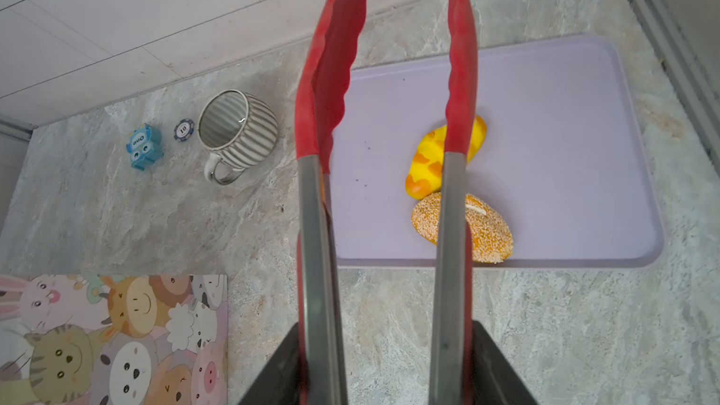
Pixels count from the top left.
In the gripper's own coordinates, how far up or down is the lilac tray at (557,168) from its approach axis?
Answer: down by 90 mm
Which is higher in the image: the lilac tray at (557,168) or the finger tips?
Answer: the lilac tray at (557,168)
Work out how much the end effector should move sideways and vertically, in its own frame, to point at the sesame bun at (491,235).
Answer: right by 113 mm, down by 126 mm
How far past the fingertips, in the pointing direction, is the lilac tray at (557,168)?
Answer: 264 mm
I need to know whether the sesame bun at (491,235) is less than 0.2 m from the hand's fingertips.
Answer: no
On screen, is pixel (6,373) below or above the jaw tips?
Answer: below
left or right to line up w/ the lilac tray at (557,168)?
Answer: right
